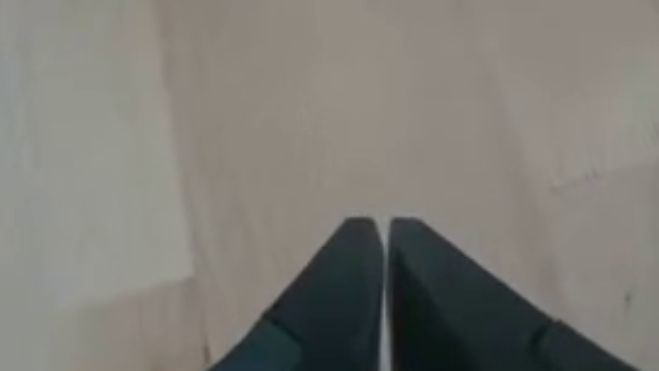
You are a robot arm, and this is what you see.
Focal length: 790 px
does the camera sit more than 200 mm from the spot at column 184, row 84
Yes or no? Yes
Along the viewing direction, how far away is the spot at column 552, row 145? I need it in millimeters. 213 mm
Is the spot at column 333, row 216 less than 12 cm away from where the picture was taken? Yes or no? No
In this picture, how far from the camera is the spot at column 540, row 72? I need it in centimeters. 22 cm
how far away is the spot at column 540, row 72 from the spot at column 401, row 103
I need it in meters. 0.04 m
